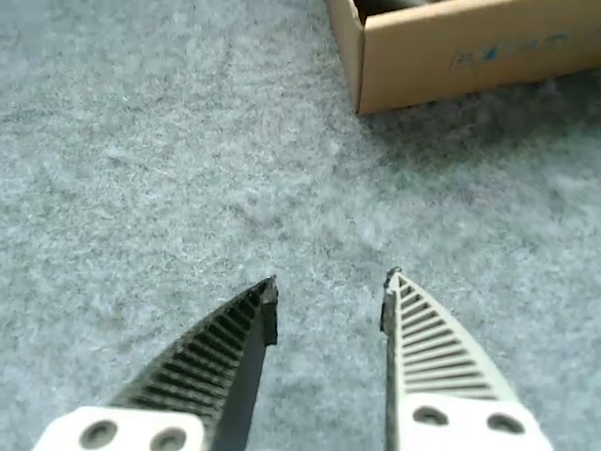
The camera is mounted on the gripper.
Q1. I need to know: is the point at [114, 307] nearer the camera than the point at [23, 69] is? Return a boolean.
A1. True

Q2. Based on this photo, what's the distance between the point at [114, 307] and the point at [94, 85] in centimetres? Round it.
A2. 10 cm.

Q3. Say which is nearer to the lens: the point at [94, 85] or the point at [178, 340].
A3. The point at [178, 340].

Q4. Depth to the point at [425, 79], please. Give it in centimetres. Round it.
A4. 15 cm.

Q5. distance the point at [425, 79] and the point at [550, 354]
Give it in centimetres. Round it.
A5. 10 cm.

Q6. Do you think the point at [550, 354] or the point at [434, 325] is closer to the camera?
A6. The point at [434, 325].

